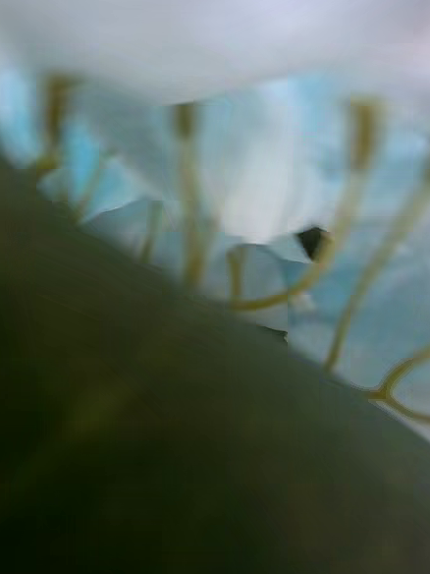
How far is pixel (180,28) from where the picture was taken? Somewhere near 6.0 inches.
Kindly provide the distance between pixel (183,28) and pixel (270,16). It's about 1.4 inches.
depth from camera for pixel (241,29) The depth is 6.0 inches.
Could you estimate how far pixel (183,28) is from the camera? About 6.0 inches from the camera.
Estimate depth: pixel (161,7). Its depth is about 6.0 inches.
